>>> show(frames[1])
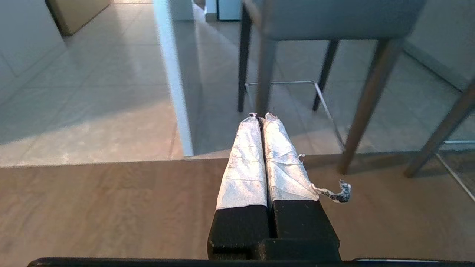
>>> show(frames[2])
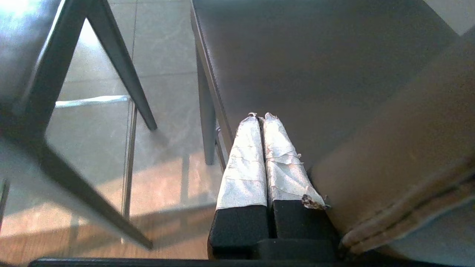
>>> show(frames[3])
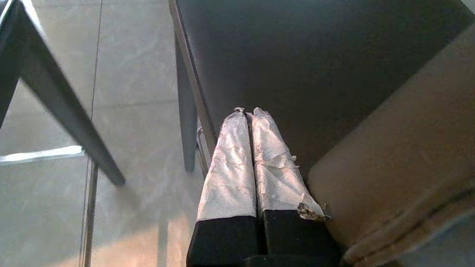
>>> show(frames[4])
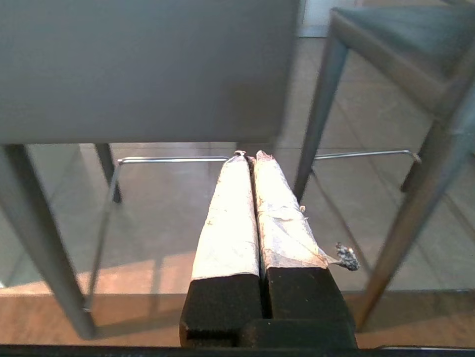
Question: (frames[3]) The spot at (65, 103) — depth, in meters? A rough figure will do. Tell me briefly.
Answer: The depth is 0.5 metres.

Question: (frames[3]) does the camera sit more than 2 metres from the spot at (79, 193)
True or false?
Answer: false

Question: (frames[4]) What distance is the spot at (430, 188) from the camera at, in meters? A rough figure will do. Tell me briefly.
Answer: I'd estimate 0.5 metres.

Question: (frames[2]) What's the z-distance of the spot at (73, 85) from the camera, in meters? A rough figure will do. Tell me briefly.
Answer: 1.0 metres, roughly.

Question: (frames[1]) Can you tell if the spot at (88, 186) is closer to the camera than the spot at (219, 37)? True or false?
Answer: true

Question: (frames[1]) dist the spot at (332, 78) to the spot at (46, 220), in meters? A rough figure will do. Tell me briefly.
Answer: They're about 1.6 metres apart.

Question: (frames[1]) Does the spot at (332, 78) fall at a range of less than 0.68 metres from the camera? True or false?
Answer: false

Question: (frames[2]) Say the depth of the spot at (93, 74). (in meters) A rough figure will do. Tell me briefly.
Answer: I'd say 1.1 metres.

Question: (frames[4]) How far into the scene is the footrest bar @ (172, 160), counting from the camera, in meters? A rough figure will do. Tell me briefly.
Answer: 1.2 metres.

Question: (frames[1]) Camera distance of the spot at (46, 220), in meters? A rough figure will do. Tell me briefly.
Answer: I'd say 0.8 metres.

